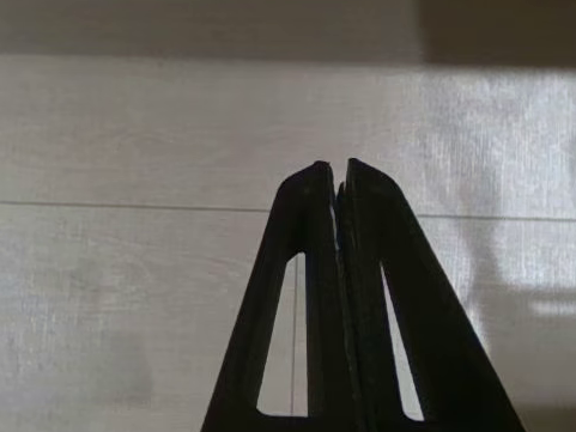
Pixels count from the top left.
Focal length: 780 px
I want to know how far the point at column 138, row 358 is from the camera. I need it in mm. Roughly is fine. 608 millimeters
Compute the depth of the point at column 201, row 184 in camera coordinates. I need it in mm. Roughly is fine. 624 millimeters
Distance of the point at column 317, row 31 from the lens in mm? Roughly is fine. 637 millimeters
